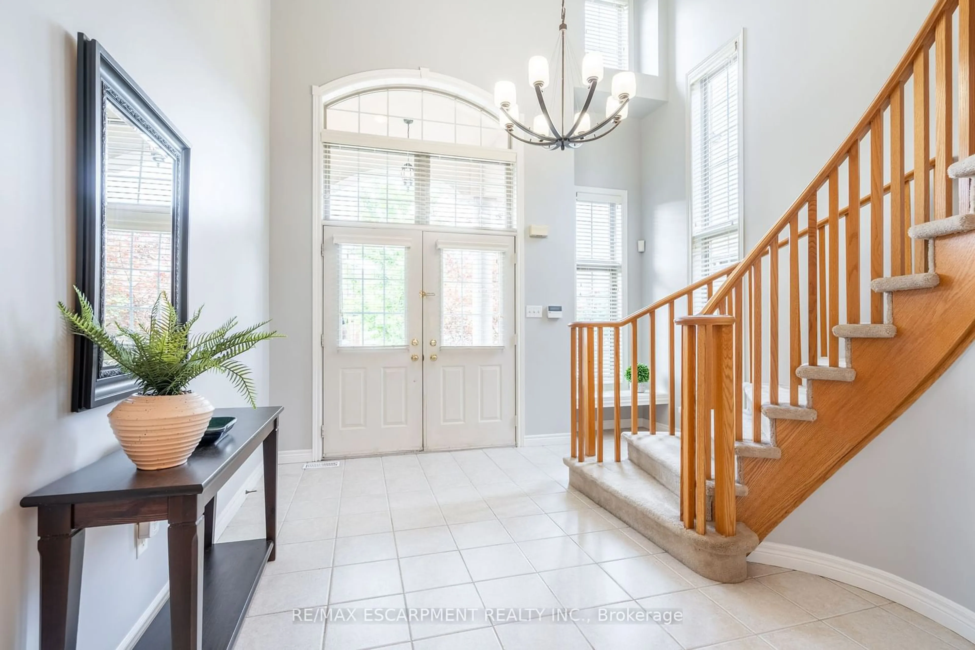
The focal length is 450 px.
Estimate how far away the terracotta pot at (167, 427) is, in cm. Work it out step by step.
Opposite edges: (108, 415), (212, 415)
Real span ~ 29.8 cm
Span in pixels = 212 - 108 = 104 px
Distance from the camera = focal length * real span / span in pixels = 450 * 29.8 / 104 = 128.9 cm
